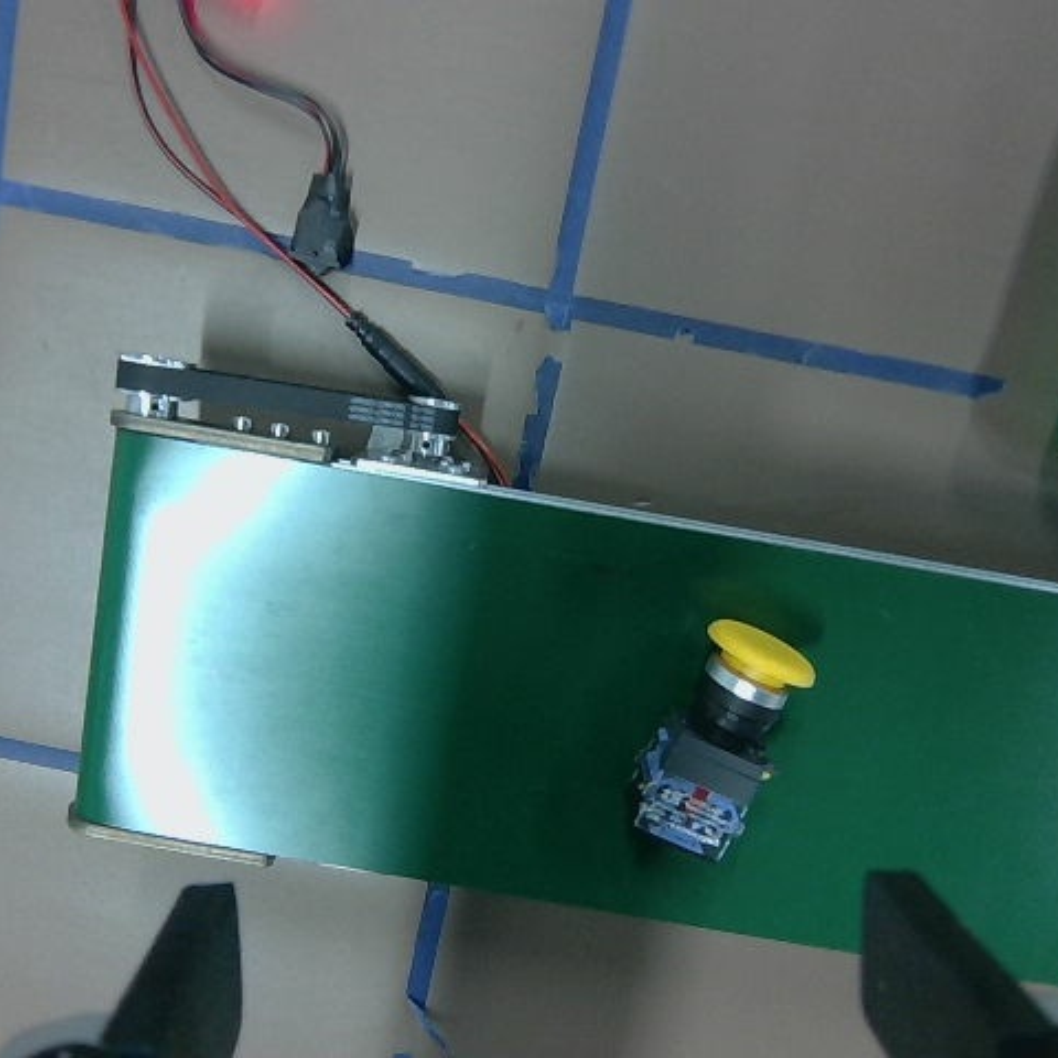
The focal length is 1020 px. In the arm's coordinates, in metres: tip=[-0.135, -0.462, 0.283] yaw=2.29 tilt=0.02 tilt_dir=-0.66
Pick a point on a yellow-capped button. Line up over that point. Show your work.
Yellow-capped button: at (752, 651)
Going straight down, the gripper lands at: (510, 625)
Error right in the image: about 0.083 m
Error up in the image: about -0.008 m
Image right, in the arm's axes = (cos(yaw), sin(yaw)) = (cos(2.29), sin(2.29)) = (-0.659, 0.752)
Image up, in the arm's axes = (-sin(yaw), cos(yaw)) = (-0.752, -0.659)
Move = error right * image right + error up * image up = 0.083 * (-0.659, 0.752) + (-0.008) * (-0.752, -0.659) = (-0.049, 0.068) m
New position = tip + move = (-0.135, -0.462) + (-0.049, 0.068) = (-0.184, -0.394) m
Length of the move = sqrt((-0.049)^2 + 0.068^2) = 0.084 m
Lined up already (within 0.02 m)? 0.084 >= 0.02, so no
